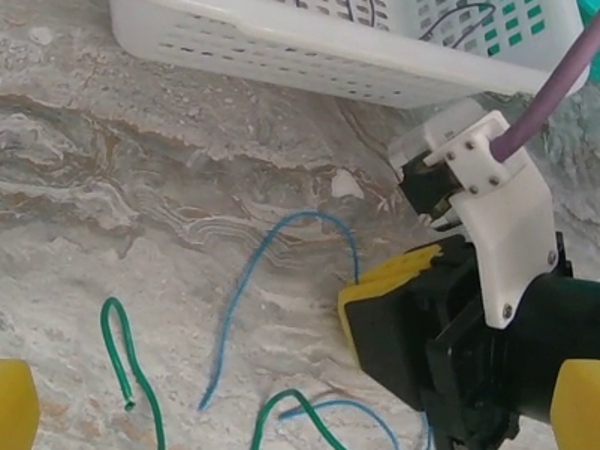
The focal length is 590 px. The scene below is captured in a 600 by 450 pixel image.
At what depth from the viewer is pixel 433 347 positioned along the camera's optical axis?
0.211 m

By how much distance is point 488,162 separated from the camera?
0.648 ft

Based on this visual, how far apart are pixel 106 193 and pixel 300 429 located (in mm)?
143

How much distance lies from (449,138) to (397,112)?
0.572 feet

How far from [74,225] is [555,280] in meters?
0.202

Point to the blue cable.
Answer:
[243,281]

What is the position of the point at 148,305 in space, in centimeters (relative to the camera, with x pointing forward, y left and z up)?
(26.7, 6.8, -3.6)

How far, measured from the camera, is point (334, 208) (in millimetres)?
330

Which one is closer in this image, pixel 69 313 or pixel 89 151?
pixel 69 313

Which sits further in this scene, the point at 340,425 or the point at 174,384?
the point at 340,425

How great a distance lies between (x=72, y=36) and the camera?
0.283m

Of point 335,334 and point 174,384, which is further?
point 335,334

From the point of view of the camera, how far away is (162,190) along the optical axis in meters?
0.284

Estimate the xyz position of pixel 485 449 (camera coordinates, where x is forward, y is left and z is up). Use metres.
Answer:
(0.232, -0.070, -0.085)

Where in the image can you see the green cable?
(123, 383)

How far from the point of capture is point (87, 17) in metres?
0.289

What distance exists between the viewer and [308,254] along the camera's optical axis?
1.032 ft

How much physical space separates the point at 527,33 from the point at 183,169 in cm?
20.4

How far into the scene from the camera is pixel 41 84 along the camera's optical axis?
10.60 inches
